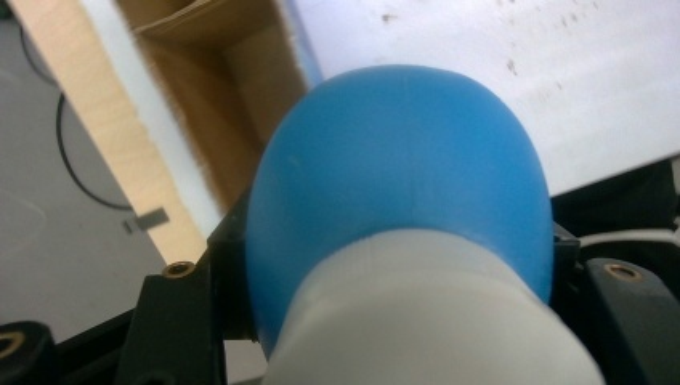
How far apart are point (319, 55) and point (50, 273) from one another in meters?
1.422

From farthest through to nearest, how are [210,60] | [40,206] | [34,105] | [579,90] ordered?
[40,206] > [34,105] > [579,90] > [210,60]

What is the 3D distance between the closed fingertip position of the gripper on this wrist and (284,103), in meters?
0.305

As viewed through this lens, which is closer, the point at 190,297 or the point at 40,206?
the point at 190,297

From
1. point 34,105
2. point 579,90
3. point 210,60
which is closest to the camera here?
point 210,60

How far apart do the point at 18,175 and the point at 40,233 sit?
0.209 m

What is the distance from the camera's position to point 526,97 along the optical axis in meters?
0.382

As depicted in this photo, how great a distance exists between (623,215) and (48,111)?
4.902 ft

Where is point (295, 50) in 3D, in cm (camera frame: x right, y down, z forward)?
(-3.0, -9.5, 23.1)

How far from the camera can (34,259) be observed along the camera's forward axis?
48.80 inches

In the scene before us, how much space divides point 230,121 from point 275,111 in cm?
7.3

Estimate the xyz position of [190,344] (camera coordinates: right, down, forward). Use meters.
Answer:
(-0.027, 0.028, 0.063)

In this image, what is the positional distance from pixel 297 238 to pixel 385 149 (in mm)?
28

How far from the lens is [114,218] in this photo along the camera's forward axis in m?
1.182

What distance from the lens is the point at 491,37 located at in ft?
1.202

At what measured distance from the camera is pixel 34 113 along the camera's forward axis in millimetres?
1097

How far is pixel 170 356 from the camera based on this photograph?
0.199ft

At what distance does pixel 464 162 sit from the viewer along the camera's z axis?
0.258 feet

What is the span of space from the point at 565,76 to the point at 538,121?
53 millimetres

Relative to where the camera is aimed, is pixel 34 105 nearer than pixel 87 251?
Yes

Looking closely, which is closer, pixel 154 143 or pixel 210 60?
pixel 210 60

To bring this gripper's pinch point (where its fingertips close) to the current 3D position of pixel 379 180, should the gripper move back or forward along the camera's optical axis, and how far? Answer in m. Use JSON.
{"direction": "back", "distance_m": 0.036}

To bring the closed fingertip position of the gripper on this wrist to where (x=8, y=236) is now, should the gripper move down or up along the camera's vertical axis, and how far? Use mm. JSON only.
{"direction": "down", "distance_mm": 147}

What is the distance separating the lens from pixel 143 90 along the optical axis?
403 mm

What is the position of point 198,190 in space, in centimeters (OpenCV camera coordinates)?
(-17.8, -0.3, 43.5)

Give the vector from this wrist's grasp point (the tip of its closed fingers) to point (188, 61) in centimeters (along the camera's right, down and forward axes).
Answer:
(-13.5, -11.6, 17.3)

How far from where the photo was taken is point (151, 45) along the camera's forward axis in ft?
0.784
